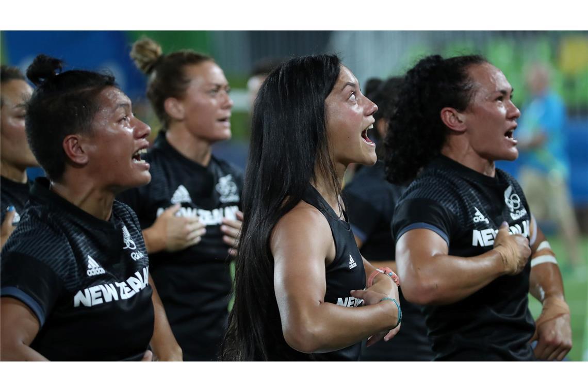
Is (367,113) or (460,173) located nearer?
(367,113)

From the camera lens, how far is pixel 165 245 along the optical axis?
279 inches

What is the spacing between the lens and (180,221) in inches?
284

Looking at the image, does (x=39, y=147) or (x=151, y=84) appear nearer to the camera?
(x=39, y=147)

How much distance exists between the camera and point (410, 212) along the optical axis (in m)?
5.46

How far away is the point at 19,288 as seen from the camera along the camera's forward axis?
13.6 feet

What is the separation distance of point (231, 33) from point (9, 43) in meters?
6.83

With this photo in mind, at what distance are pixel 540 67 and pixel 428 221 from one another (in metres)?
16.3

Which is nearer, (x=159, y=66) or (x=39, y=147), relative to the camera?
(x=39, y=147)

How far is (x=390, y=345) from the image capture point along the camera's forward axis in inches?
276

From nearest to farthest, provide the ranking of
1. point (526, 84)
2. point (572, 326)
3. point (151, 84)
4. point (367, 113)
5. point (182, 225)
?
point (367, 113) < point (182, 225) < point (151, 84) < point (572, 326) < point (526, 84)

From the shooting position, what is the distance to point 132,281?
15.6ft

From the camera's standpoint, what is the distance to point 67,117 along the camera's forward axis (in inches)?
189

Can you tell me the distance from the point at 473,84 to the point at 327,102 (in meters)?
1.69

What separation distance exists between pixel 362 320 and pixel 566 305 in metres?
2.20

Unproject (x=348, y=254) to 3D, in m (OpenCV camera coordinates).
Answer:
(0.17, 0.18, 4.36)

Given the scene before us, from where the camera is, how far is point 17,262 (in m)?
4.23

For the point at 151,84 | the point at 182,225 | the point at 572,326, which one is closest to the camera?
the point at 182,225

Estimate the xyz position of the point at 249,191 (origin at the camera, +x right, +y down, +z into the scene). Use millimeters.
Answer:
(-139, -14, 4512)

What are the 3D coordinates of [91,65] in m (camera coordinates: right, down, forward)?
(-2.55, -1.65, 18.11)

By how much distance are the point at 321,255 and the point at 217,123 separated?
173 inches

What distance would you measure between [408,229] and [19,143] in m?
2.03

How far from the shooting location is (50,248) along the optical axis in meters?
4.37
